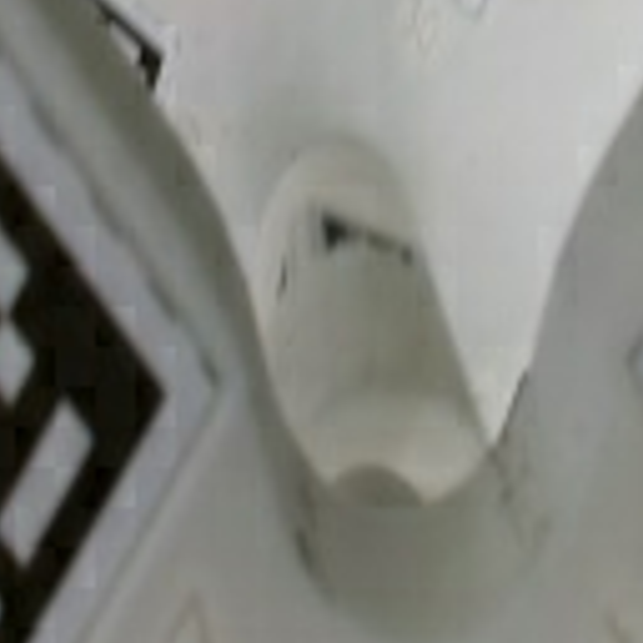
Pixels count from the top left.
1. How far does pixel (489,253) sit from pixel (118,193), in cm? Just the number.
16.6
2. What is the direct line distance between pixel (499,419) and pixel (550,138), in cm? Just the number.
4.6
3. Can you tell if pixel (278,82) is closer to the camera than pixel (118,193)?
nope
4. distance camera pixel (499,419)
Measure in cm. Just the number.
21.9
5. What's the z-distance of pixel (489,253) from the camera, in cm? Just the number.
21.0
6. distance from camera to pixel (308,138), in cm? Just the number.
20.2
